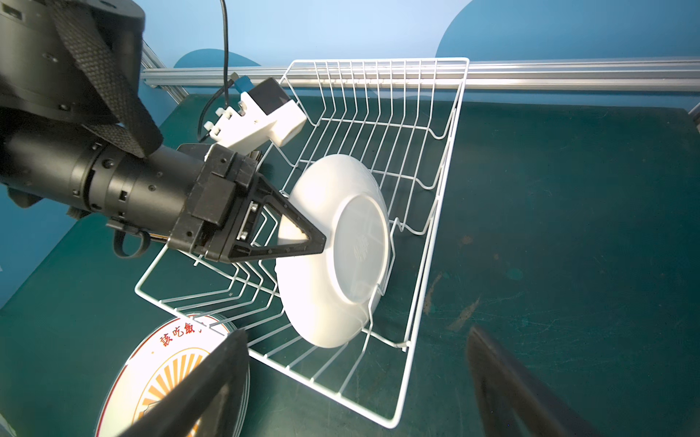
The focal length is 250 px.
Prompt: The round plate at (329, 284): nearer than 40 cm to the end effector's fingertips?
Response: yes

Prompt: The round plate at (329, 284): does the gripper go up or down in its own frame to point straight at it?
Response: down

